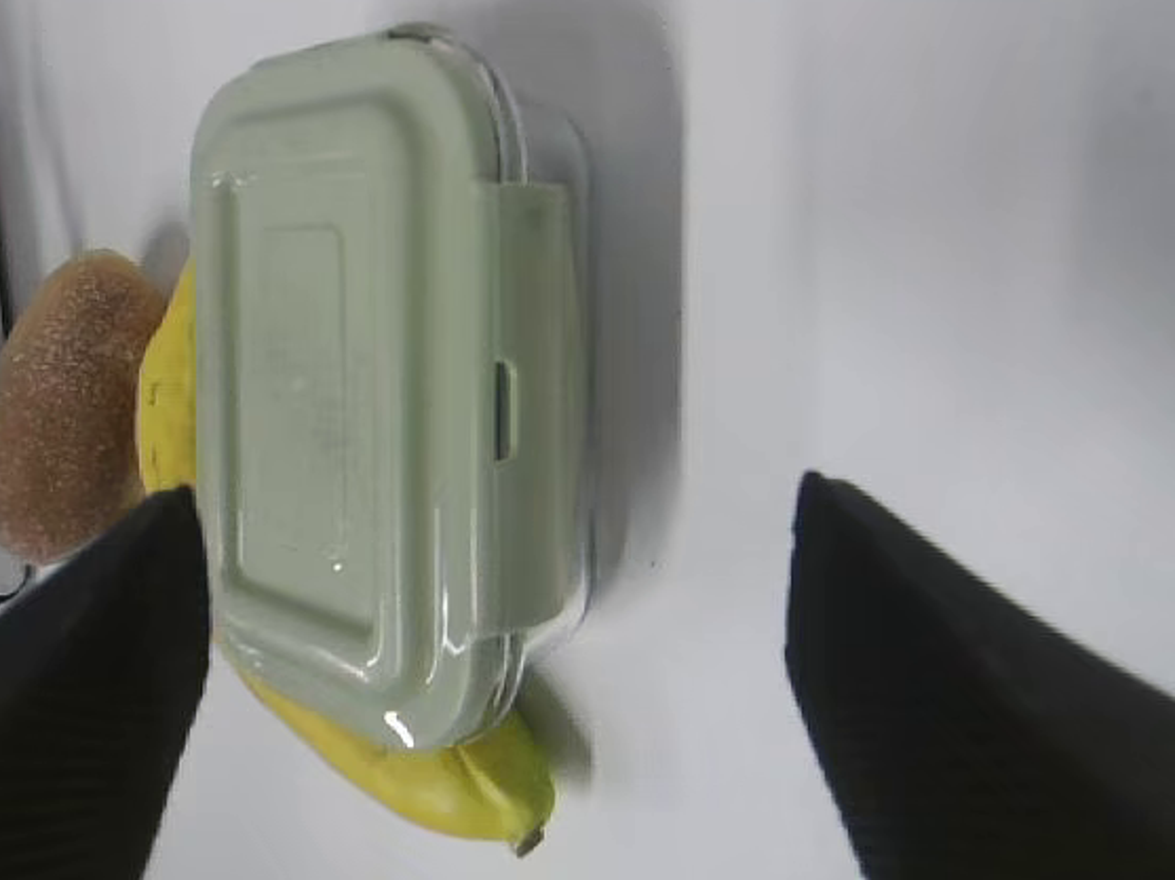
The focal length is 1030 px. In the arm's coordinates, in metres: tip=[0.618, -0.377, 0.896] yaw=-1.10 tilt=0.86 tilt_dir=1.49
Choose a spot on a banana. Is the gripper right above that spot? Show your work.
Banana: at (488, 790)
Spot straight below the gripper: (871, 461)
Error right in the picture ≈ -0.082 m
Error up in the picture ≈ -0.081 m
Picture right, in the arm's axes = (cos(yaw), sin(yaw)) = (cos(-1.10), sin(-1.10)) = (0.454, -0.891)
Picture up, in the arm's axes = (-sin(yaw), cos(yaw)) = (0.891, 0.454)
Move = error right * picture right + error up * picture up = -0.082 * (0.454, -0.891) + (-0.081) * (0.891, 0.454) = (-0.109, 0.036) m
Target = tip + move = (0.618, -0.377) + (-0.109, 0.036) = (0.509, -0.341) m
Distance to move = sqrt((-0.109)^2 + 0.036^2) = 0.115 m
Lined up (within 0.02 m)? 0.115 >= 0.02, so no
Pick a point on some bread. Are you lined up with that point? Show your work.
Bread: at (58, 473)
Spot straight below the gripper: (871, 461)
Error right in the picture ≈ -0.249 m
Error up in the picture ≈ -0.021 m
Picture right, in the arm's axes = (cos(yaw), sin(yaw)) = (cos(-1.10), sin(-1.10)) = (0.454, -0.891)
Picture up, in the arm's axes = (-sin(yaw), cos(yaw)) = (0.891, 0.454)
Move = error right * picture right + error up * picture up = -0.249 * (0.454, -0.891) + (-0.021) * (0.891, 0.454) = (-0.132, 0.212) m
Target = tip + move = (0.618, -0.377) + (-0.132, 0.212) = (0.486, -0.165) m
Distance to move = sqrt((-0.132)^2 + 0.212^2) = 0.250 m
Lined up (within 0.02 m)? 0.250 >= 0.02, so no
